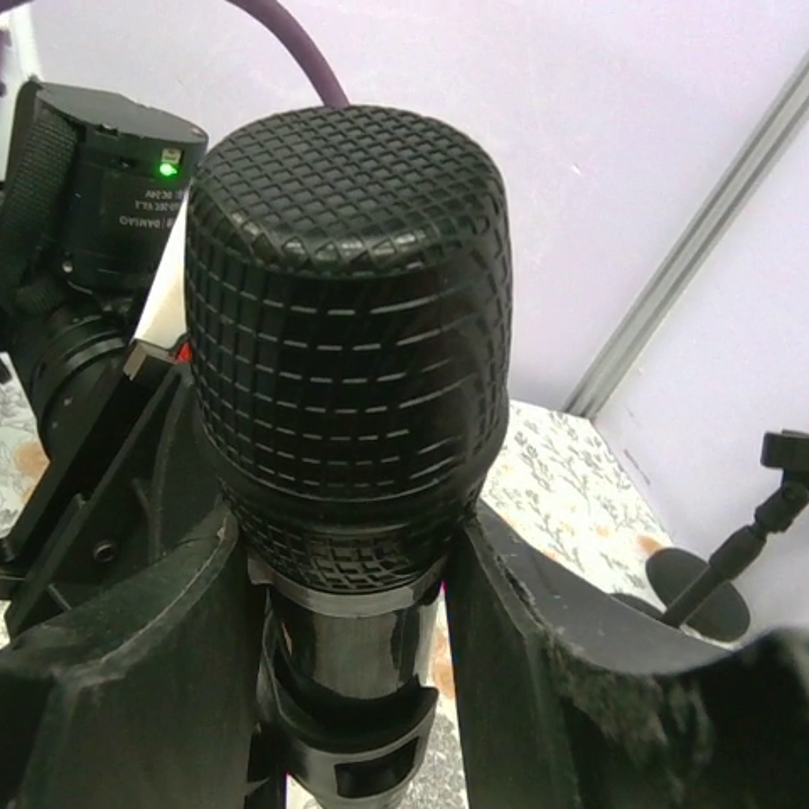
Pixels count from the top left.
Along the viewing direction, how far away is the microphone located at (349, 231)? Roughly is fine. 0.08 m
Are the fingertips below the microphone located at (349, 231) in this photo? yes
